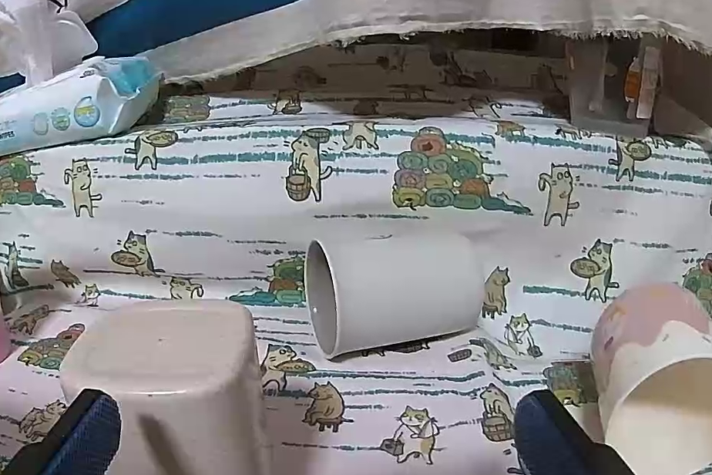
Prompt: Keeping the grey cup at (389, 294) visible while masking the pink-and-cream cup at (666, 383), from which side of the image should a card slide in: left or right?
Response: Right

Prompt: Moving the beige squarish cup at (181, 429) the least distance sideways to touch a side border, which border, left or right, would it touch?
Response: Left

Prompt: Suppose a leash fixed at the camera lets a toy go as far as the pink-and-cream cup at (666, 383) at most. Could the toy get to the beige squarish cup at (181, 429)?
Response: Yes

